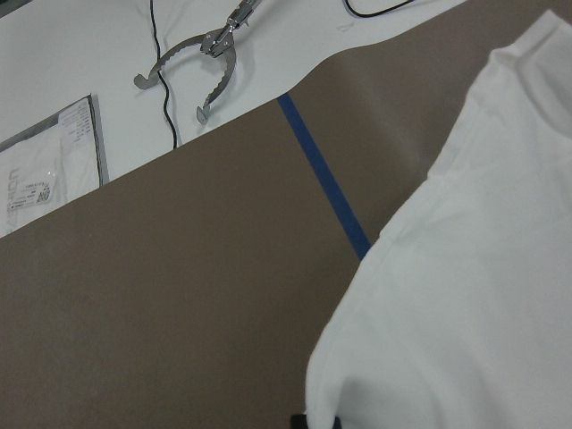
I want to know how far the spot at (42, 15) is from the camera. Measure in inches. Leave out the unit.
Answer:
29.8
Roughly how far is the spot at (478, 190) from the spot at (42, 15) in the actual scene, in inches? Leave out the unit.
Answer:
33.1
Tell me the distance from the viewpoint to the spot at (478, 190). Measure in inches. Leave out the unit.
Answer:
9.5
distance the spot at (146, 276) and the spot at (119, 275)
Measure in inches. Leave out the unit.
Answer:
0.9
